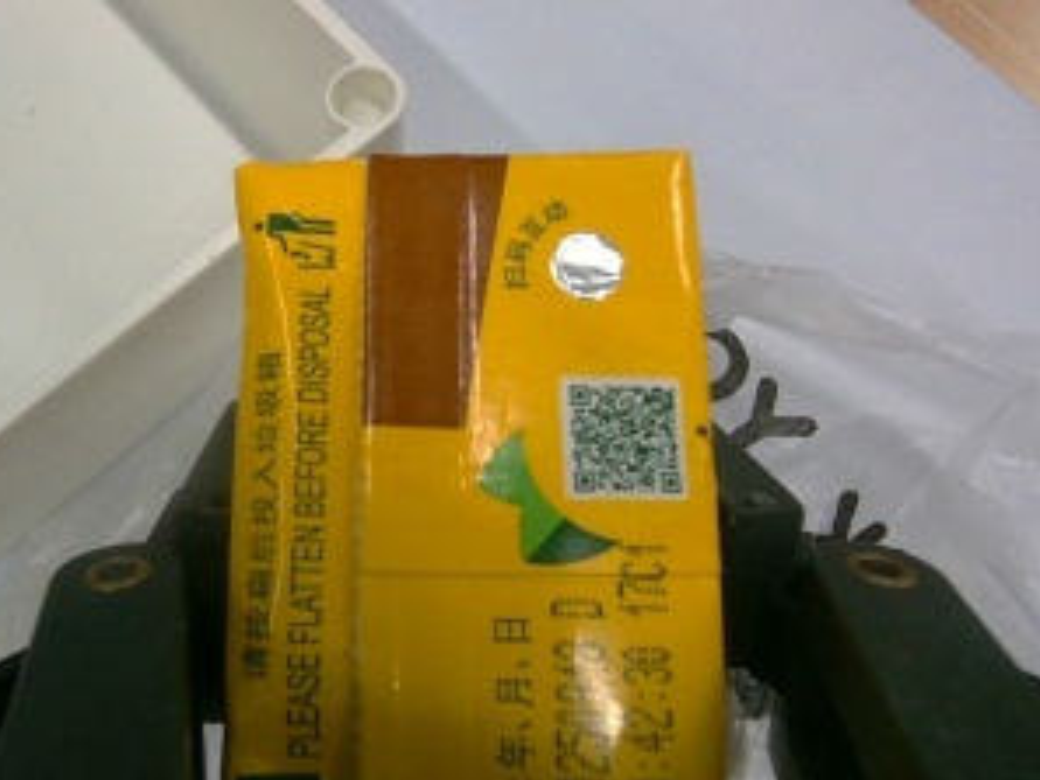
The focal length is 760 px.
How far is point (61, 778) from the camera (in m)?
0.049
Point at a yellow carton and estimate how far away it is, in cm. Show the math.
Position in the image: (477, 606)
Edges: (236, 496), (712, 496)
Apparent span = 712 - 236 = 476 px
Actual span: about 4.5 cm
Depth = focal length * actual span / apparent span = 760 * 4.5 / 476 = 7.2 cm
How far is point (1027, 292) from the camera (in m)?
0.245
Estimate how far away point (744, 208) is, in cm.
25.4
